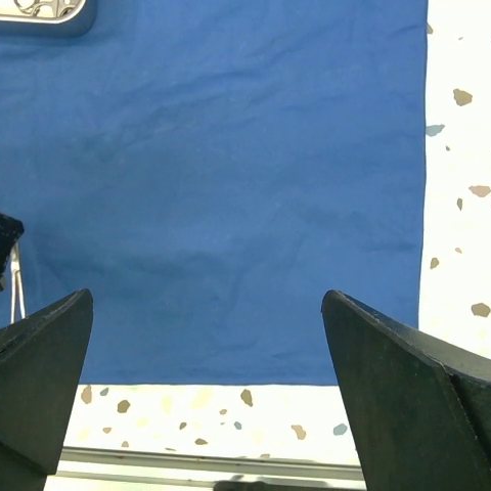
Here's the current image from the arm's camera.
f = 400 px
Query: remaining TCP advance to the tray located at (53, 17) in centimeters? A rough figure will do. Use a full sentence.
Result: Only counting the approach direction, the tray is forward of the fingertip plane by 31 centimeters.
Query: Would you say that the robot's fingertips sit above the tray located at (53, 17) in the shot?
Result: No.
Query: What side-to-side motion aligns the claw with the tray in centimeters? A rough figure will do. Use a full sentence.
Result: For the fingers to line up with the tray, the hand should shift 14 centimeters to the left.
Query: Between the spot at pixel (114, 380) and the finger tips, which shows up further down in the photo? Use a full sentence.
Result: In the photo, the spot at pixel (114, 380) appears further down.
